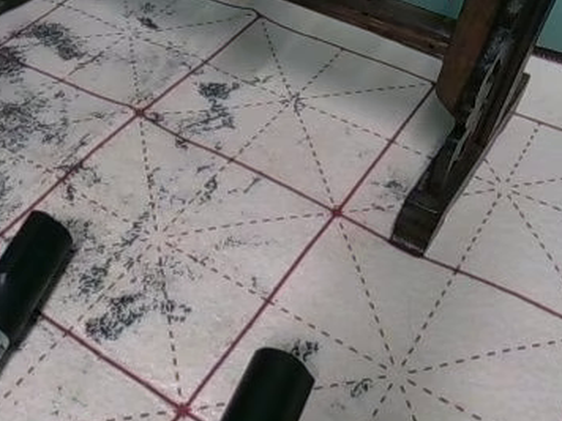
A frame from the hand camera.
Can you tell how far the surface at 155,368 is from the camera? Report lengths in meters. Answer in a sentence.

The distance from the camera to the surface at 155,368 is 0.199 m.

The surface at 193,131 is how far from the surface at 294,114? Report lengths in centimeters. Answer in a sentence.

From the surface at 294,114 to the surface at 193,131 it is 4.7 cm.

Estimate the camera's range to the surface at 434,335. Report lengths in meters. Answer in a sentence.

The depth of the surface at 434,335 is 0.216 m.

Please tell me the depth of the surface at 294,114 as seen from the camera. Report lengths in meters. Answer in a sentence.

From the viewpoint of this photo, the surface at 294,114 is 0.289 m away.

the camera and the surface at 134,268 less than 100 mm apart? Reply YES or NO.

NO.

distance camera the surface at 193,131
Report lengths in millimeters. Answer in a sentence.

The z-distance from the camera to the surface at 193,131 is 277 mm.

